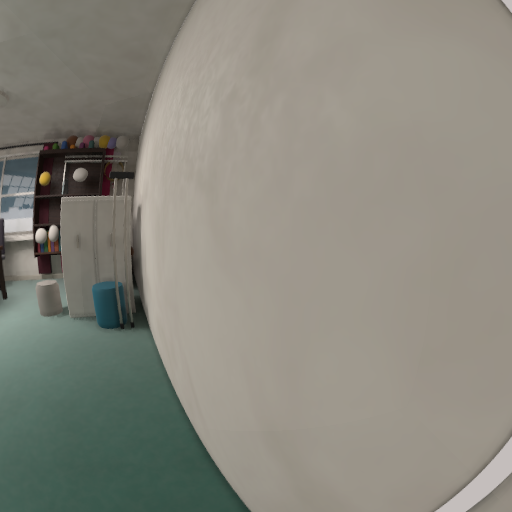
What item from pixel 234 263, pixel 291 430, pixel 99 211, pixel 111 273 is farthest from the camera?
pixel 111 273

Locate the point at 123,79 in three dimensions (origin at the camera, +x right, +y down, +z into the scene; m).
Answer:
(-1.513, -2.015, 1.656)

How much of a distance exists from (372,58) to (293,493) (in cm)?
60.9

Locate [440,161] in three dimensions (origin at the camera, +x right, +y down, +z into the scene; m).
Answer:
(0.124, -0.063, 0.104)

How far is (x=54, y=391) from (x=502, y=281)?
1.669 metres

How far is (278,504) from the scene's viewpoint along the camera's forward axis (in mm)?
266

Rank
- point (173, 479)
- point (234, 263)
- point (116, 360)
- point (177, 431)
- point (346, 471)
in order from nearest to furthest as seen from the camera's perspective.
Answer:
point (346, 471) → point (234, 263) → point (173, 479) → point (177, 431) → point (116, 360)

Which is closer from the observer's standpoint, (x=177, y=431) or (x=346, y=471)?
(x=346, y=471)

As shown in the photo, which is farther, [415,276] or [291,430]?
[291,430]

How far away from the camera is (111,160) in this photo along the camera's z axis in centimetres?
315.5

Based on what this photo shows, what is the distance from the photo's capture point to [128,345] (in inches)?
57.22

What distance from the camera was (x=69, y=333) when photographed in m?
1.404

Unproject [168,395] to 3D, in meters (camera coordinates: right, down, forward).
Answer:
(-0.486, 0.776, 1.006)

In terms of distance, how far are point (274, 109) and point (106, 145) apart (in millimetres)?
4225

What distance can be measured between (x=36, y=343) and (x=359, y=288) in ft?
7.288

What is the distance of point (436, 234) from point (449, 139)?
0.067 metres

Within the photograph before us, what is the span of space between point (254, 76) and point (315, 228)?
0.902 feet

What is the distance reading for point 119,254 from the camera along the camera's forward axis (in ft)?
6.329

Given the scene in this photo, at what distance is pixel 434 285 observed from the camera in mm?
116

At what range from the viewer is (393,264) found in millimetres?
143

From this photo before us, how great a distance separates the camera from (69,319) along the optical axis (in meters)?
1.648

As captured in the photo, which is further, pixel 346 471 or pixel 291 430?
pixel 291 430

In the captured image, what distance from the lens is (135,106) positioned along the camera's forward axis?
232.8cm
